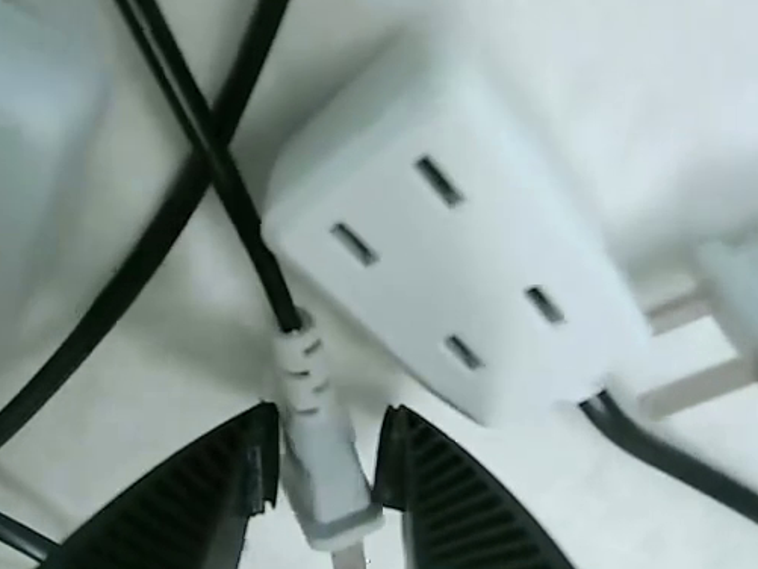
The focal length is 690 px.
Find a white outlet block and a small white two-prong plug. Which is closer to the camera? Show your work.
White outlet block: pixel (447, 268), depth ≈ 8.6 cm
Small white two-prong plug: pixel (319, 475), depth ≈ 12.2 cm
Compare the depths: 8.6 < 12.2
Answer: white outlet block
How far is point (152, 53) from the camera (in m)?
0.091
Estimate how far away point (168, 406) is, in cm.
13.5
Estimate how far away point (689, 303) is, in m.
0.109
